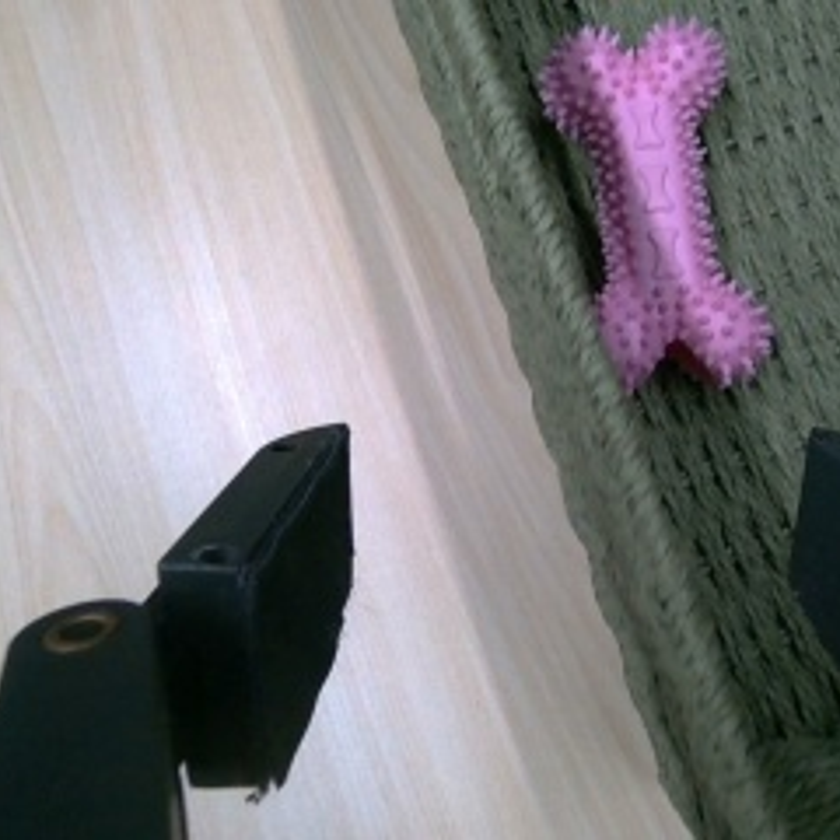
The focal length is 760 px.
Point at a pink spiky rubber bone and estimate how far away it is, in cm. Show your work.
Location: (656, 201)
Opposite edges: (627, 47), (680, 354)
Size in pixels = √((680 − 627)² + (354 − 47)²) = 312 px
True size ≈ 9.7 cm
Depth = focal length × true size ÷ size in pixels = 760 × 9.7 ÷ 312 = 23.6 cm
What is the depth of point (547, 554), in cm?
24.1
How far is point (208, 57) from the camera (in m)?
0.282
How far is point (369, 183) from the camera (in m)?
0.268
